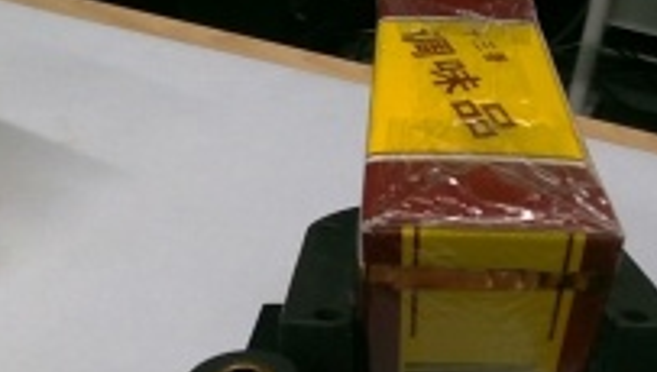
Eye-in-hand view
> Can the camera see the yellow-and-red box right now? Yes or no?
yes
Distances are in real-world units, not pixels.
> How much distance lies between the spot at column 292, row 131 and the spot at column 221, row 312, point to point?
13.2cm
> what depth is the spot at column 118, row 231 at
30.7cm
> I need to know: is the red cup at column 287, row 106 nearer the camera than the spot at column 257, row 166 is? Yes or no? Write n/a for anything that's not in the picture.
n/a
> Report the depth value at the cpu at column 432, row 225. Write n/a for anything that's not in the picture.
n/a
